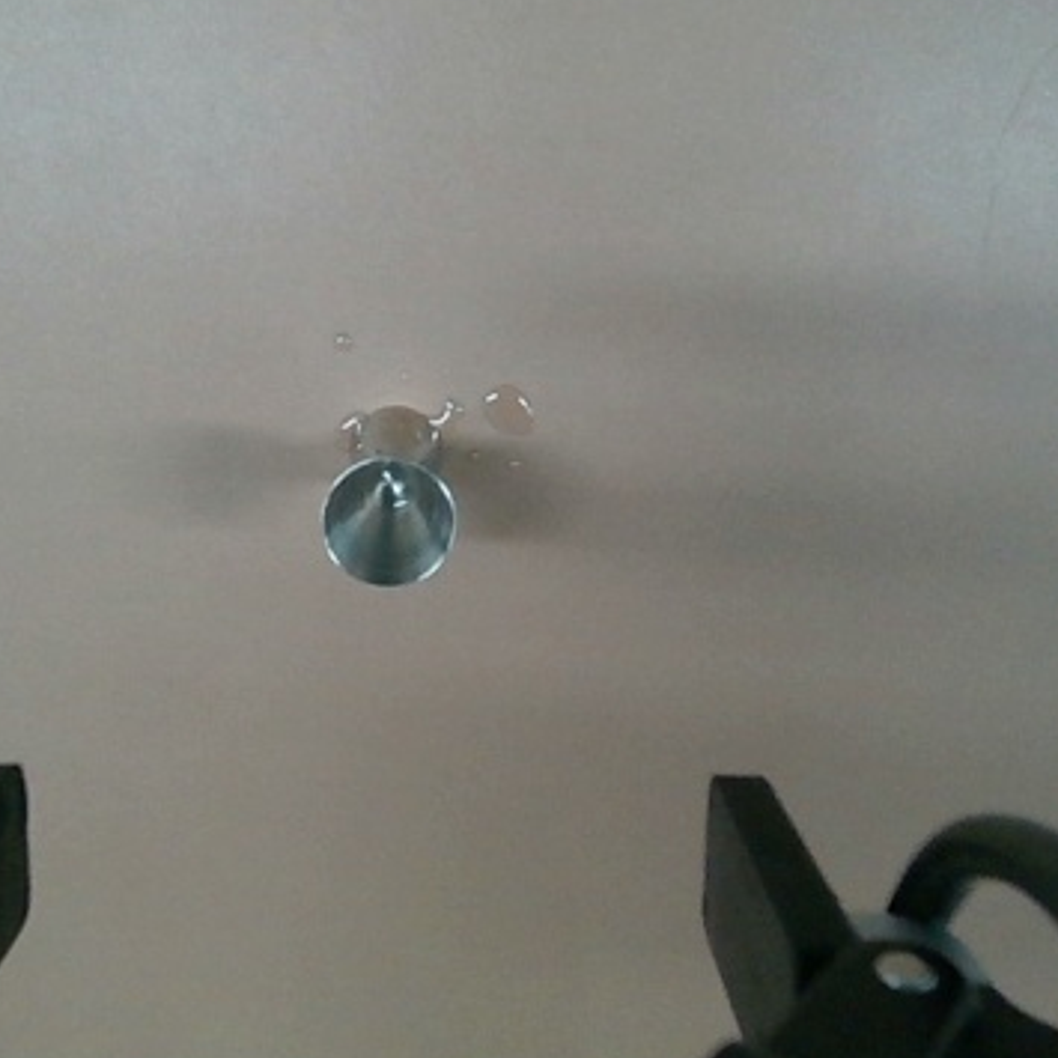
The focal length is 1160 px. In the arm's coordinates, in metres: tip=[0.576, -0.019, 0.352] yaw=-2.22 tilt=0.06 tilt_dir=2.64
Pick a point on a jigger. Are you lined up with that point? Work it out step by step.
Jigger: pixel (388, 520)
Where the gripper would land: (404, 463)
Error right in the picture: about -0.006 m
Error up in the picture: about -0.020 m
Picture right, in the arm's axes = (cos(yaw), sin(yaw)) = (cos(-2.22), sin(-2.22)) = (-0.605, -0.797)
Picture up, in the arm's axes = (-sin(yaw), cos(yaw)) = (0.797, -0.605)
Move = error right * picture right + error up * picture up = -0.006 * (-0.605, -0.797) + (-0.020) * (0.797, -0.605) = (-0.012, 0.017) m
New position = tip + move = (0.576, -0.019) + (-0.012, 0.017) = (0.564, -0.002) m
Length of the move = sqrt((-0.012)^2 + 0.017^2) = 0.021 m
Lined up (within 0.02 m)? 0.021 >= 0.02, so no
